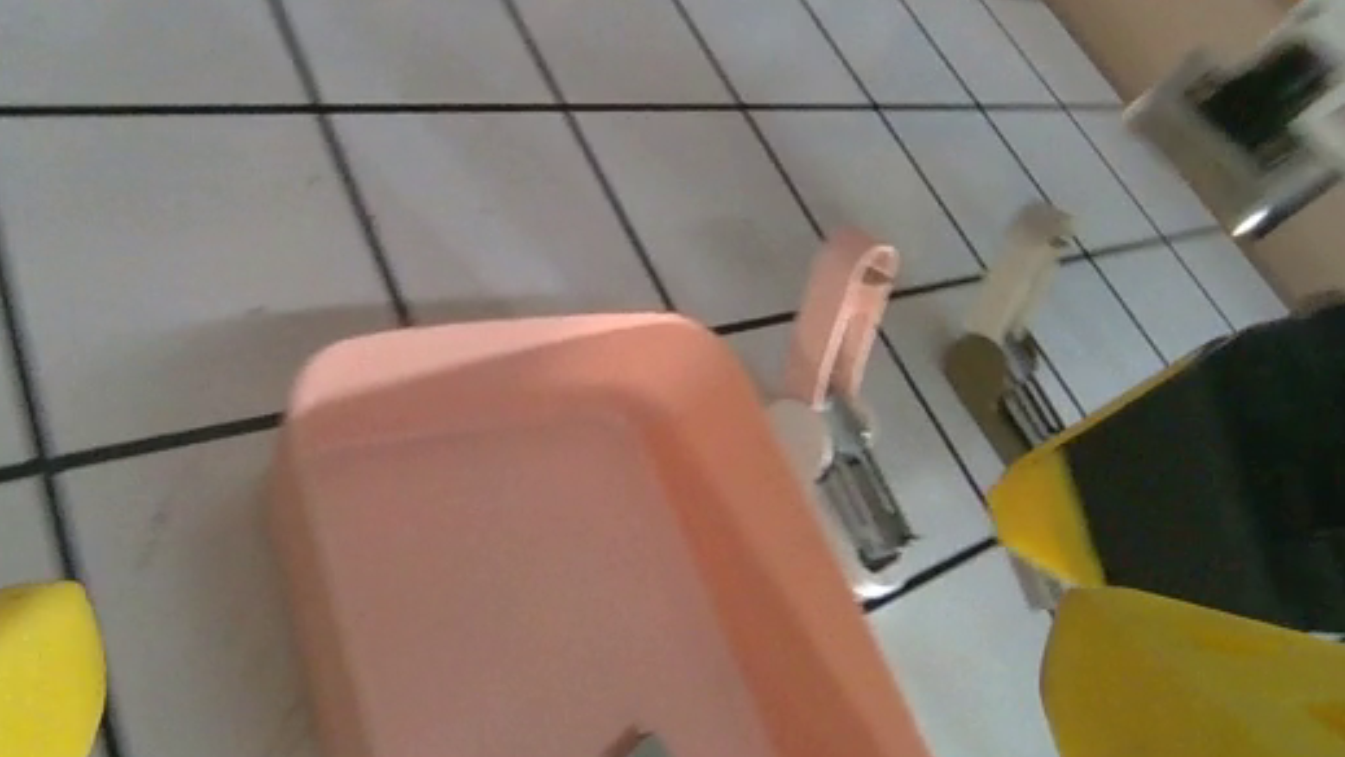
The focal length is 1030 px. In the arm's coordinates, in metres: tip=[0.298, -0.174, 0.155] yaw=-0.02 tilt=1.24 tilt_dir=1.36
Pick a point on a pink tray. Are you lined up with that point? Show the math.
Pink tray: at (511, 491)
Spot straight below the gripper: below the picture
Offset right in the picture ≈ 0.062 m
Offset up in the picture ≈ 0.100 m
Picture right, in the arm's axes = (cos(yaw), sin(yaw)) = (cos(-0.02), sin(-0.02)) = (1.000, -0.020)
Picture up, in the arm's axes = (-sin(yaw), cos(yaw)) = (0.020, 1.000)
Move = offset right × picture right + offset up × picture up = 0.062 × (1.000, -0.020) + 0.100 × (0.020, 1.000) = (0.064, 0.099) m
Target = tip + move = (0.298, -0.174) + (0.064, 0.099) = (0.362, -0.075) m
Length of the move = √(0.064² + 0.099²) = 0.118 m
Lined up (within 0.02 m)? 0.118 ≥ 0.02, so no
